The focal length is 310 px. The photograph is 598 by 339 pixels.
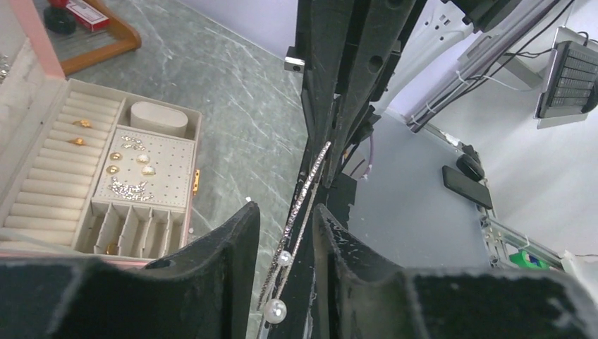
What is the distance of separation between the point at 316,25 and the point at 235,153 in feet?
1.318

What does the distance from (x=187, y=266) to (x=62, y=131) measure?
385 millimetres

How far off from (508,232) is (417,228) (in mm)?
325

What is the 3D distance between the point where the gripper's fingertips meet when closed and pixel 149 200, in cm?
25.7

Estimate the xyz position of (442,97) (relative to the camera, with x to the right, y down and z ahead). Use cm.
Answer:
(38.1, -19.6, 80.0)

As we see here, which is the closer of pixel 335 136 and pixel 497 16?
pixel 335 136

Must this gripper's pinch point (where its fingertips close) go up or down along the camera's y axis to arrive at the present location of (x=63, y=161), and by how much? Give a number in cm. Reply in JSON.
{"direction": "up", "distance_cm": 2.9}

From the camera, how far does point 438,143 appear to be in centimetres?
90.1

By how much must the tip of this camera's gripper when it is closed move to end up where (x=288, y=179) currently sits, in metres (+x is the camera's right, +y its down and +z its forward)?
(-0.013, -0.003, 0.416)

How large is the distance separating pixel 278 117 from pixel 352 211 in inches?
9.78

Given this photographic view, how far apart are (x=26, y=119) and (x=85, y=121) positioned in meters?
0.056

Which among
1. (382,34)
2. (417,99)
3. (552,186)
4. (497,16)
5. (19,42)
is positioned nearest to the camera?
(382,34)

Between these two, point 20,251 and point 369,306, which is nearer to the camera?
point 369,306

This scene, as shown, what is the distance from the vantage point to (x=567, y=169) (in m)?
0.923

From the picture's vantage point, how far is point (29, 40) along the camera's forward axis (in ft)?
1.088

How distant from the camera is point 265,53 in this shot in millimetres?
758

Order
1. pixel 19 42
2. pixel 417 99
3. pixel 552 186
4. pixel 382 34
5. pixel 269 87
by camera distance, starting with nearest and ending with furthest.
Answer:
pixel 382 34, pixel 19 42, pixel 269 87, pixel 417 99, pixel 552 186

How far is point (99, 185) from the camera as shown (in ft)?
1.101

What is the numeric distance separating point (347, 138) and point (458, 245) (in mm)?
612

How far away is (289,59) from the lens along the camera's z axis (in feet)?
0.740

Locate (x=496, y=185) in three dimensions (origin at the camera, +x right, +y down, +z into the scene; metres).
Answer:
(0.696, 0.049, 1.058)

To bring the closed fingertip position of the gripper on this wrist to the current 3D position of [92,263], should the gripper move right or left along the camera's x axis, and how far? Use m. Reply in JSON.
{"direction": "left", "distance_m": 0.018}

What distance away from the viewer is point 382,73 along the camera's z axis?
214 millimetres

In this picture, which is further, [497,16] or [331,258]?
[497,16]

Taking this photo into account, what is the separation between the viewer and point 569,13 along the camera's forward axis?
62.9cm

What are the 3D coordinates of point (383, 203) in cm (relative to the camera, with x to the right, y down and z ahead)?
(17.9, 6.6, 64.1)

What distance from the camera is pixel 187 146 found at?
411 millimetres
